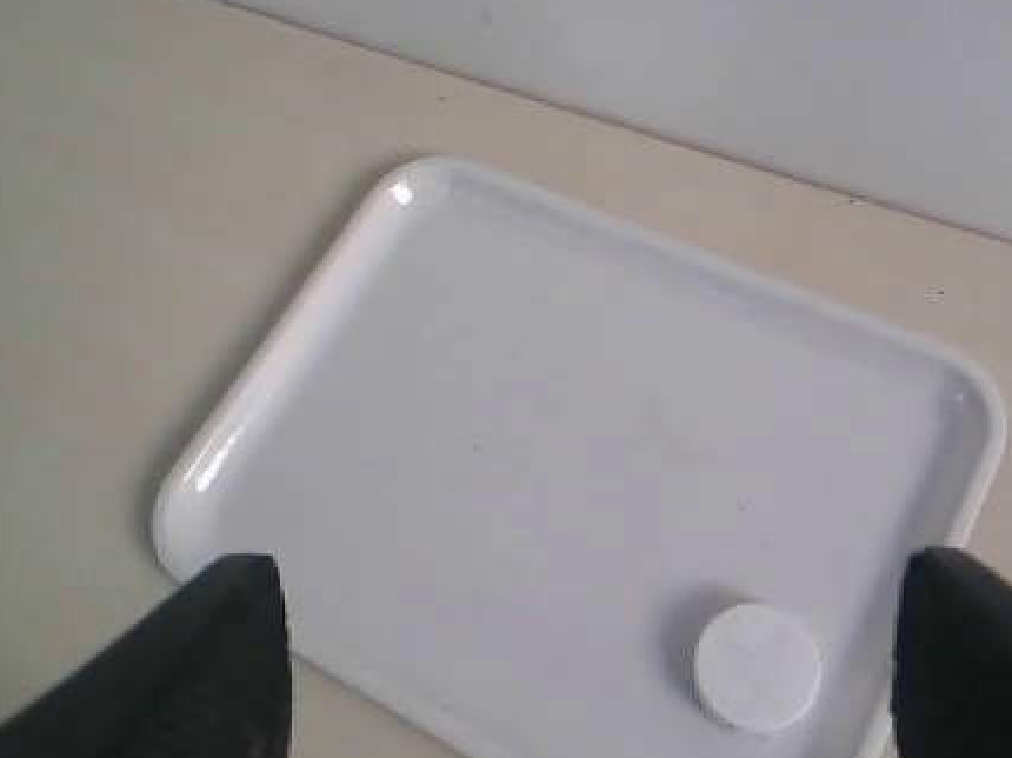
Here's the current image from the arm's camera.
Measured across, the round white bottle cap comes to 3.9 centimetres.
